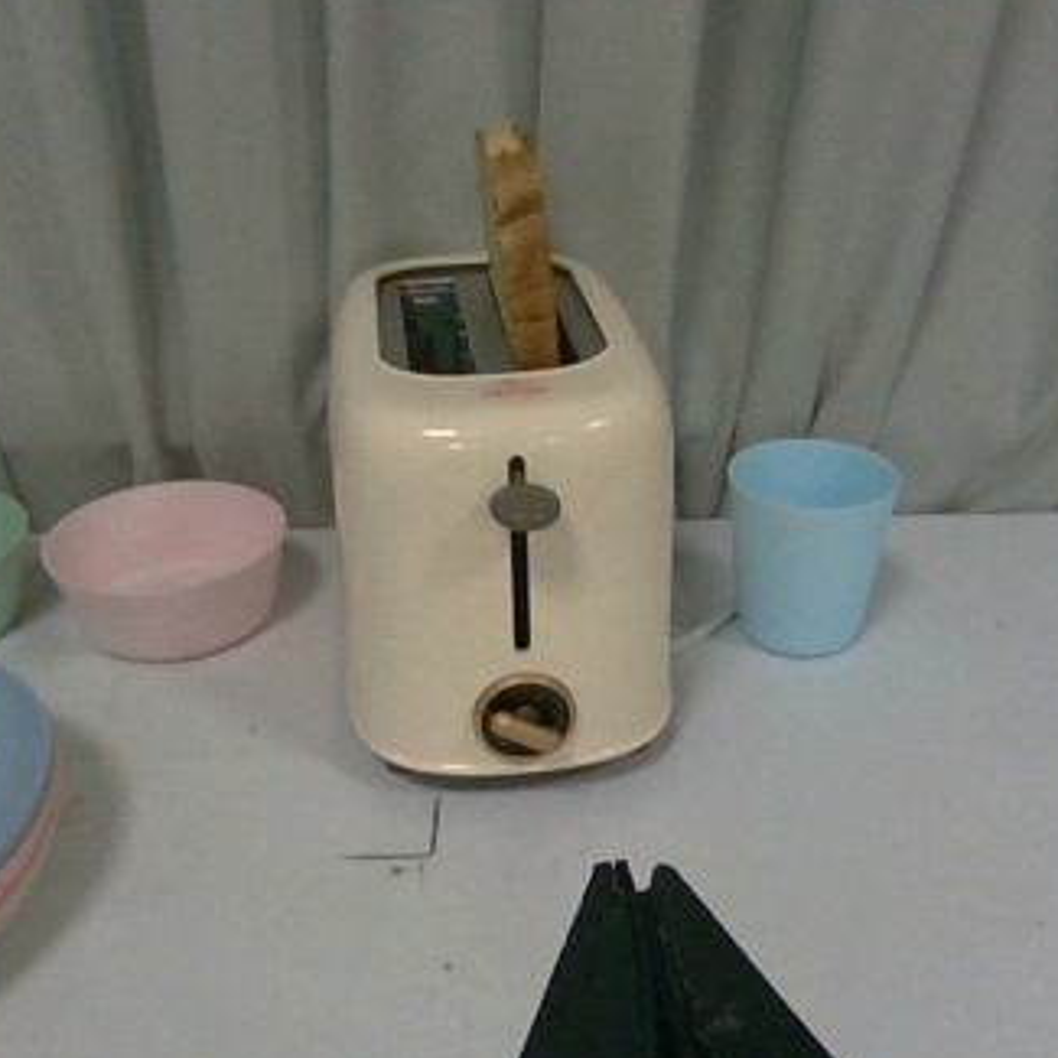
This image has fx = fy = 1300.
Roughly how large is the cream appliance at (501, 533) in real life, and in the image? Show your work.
Actual size ≈ 17.7 cm
Edges: (501, 330), (501, 776)
Size in pixels = 776 - 330 = 446 px
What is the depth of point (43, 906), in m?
0.47
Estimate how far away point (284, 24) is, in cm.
55.8
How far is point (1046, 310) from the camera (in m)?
0.64
